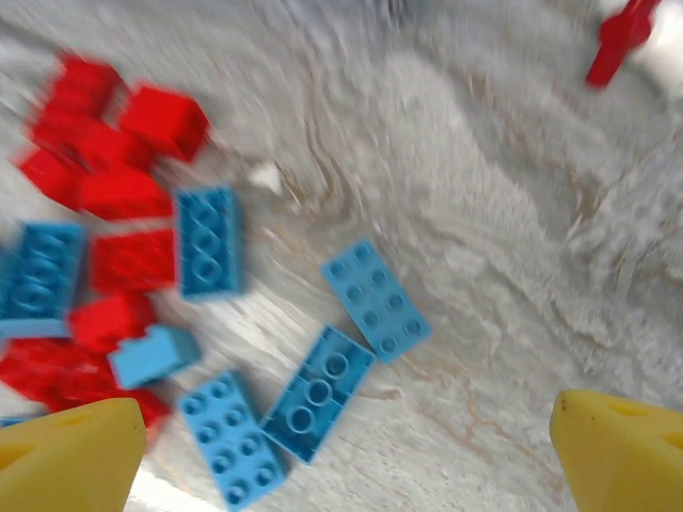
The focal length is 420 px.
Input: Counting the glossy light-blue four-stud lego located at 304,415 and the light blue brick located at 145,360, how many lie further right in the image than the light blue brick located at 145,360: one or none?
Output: one
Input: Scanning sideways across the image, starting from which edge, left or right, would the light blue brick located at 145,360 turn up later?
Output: right
